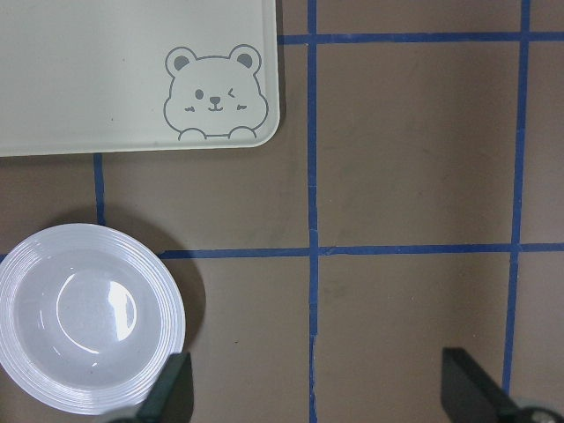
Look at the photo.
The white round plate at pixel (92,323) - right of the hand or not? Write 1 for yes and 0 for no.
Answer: 0
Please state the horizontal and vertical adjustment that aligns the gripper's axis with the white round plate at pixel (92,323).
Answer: 23.8 cm to the left, 10.3 cm down
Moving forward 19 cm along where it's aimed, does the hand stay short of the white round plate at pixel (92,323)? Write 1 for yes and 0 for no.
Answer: 1
